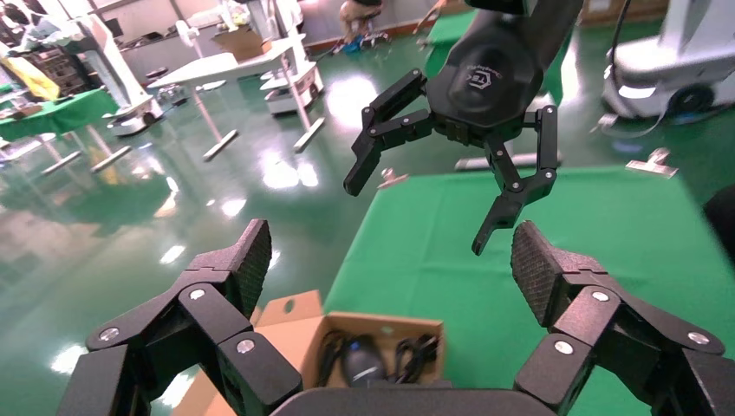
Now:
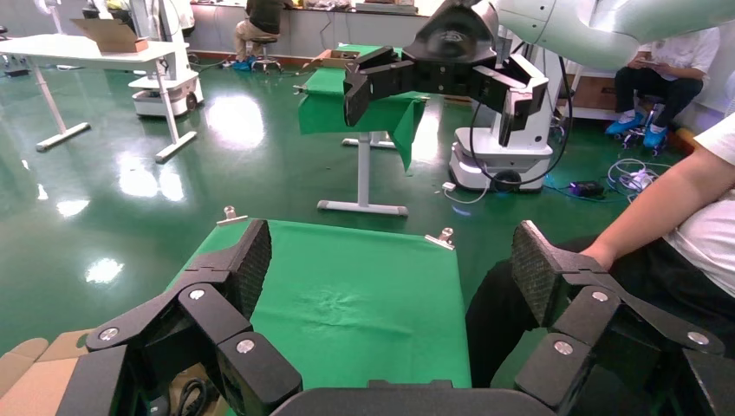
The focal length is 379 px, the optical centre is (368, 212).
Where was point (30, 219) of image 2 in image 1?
[209, 220]
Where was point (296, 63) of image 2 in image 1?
[403, 31]
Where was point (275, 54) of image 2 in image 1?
[380, 26]
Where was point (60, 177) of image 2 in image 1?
[224, 180]
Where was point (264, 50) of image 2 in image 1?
[370, 26]
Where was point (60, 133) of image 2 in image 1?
[218, 143]
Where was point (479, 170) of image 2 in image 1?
[651, 91]
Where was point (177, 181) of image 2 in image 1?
[314, 167]
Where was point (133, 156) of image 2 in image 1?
[275, 151]
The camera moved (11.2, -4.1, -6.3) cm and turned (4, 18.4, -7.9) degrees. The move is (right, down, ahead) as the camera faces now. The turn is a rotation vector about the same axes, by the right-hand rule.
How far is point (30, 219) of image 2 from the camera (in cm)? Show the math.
Match in image 1: (209, 220)
Lens distortion: small
With the camera's turn undone = (209, 220) rotated by (-4, -18.4, 7.9) degrees = (35, 215)
Parallax in x = 35 - 30 = 5 px, too small to triangulate
Estimated depth ~ 208.0 cm
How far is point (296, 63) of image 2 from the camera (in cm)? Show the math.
Match in image 1: (403, 31)
Lens distortion: small
With the camera's turn undone = (403, 31) rotated by (-4, -18.4, 7.9) degrees = (304, 59)
Parallax in x = 304 - 296 = 8 px, too small to triangulate
Estimated depth ~ 503.8 cm
